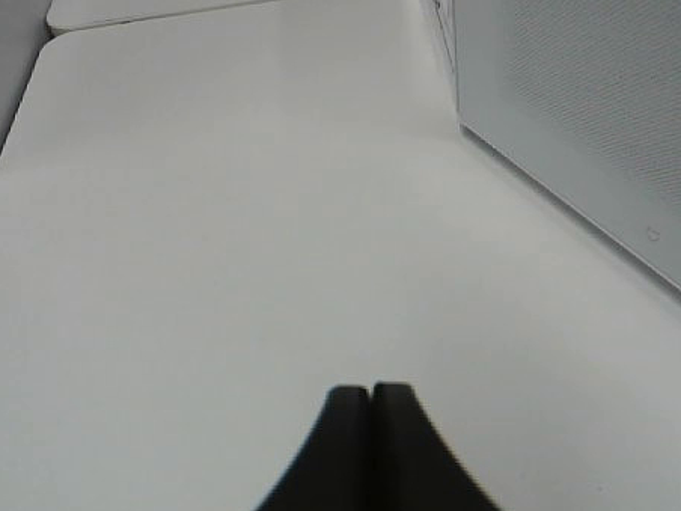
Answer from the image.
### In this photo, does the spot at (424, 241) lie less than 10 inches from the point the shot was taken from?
no

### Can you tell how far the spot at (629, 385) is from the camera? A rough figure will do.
I'd estimate 15 inches.

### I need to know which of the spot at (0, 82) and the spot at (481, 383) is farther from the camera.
The spot at (0, 82) lies farther out.

